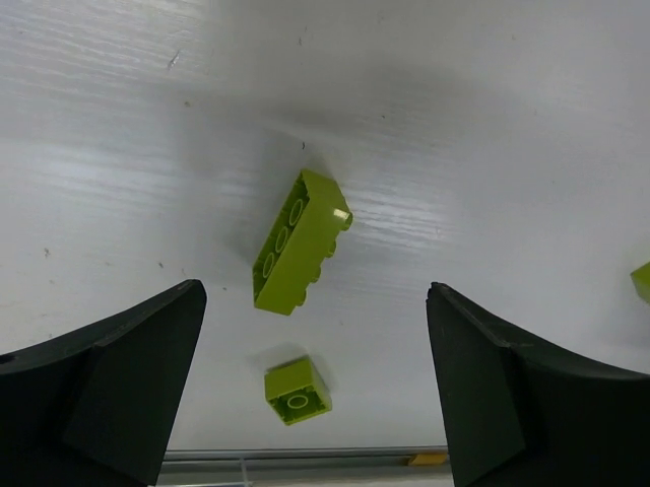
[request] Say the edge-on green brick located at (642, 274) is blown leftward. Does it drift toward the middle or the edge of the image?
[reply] The middle
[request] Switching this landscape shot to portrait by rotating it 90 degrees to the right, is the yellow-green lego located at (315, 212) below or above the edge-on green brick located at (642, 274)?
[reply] Above
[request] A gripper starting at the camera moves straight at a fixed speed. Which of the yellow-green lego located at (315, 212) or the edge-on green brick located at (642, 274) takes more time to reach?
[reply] The edge-on green brick
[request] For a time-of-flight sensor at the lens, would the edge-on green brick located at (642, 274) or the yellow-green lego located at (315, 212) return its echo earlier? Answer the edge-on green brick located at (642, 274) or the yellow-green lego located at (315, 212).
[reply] The yellow-green lego
